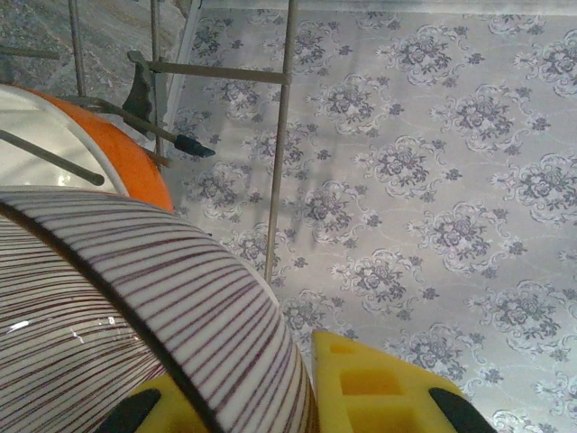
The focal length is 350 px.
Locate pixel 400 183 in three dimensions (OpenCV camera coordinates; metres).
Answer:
(0.110, -0.033, 0.349)

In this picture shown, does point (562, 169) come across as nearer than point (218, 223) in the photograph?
Yes

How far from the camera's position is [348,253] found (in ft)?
1.168

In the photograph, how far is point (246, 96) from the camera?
15.87 inches

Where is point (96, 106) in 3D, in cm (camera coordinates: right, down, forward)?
(-11.8, -6.7, 21.4)

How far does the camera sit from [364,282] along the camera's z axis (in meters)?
0.349

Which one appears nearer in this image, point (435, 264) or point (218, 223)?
point (435, 264)

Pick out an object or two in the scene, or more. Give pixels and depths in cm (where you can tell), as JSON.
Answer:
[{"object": "striped bowl", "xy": [135, 307], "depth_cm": 4.6}, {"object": "orange bowl", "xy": [133, 152]}, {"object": "upright wires", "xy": [280, 135]}, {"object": "patterned wall", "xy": [433, 180], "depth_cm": 34.1}]

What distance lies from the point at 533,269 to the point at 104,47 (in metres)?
0.397

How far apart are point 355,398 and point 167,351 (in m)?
0.034

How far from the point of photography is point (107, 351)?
4.89 inches

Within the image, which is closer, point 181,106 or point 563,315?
point 563,315

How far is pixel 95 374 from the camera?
0.397 ft

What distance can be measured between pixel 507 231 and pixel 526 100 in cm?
12.3

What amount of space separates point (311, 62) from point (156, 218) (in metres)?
0.363

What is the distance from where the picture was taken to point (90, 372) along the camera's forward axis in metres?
0.121

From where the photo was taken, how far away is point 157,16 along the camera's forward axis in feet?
0.639

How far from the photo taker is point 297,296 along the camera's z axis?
36.5 centimetres
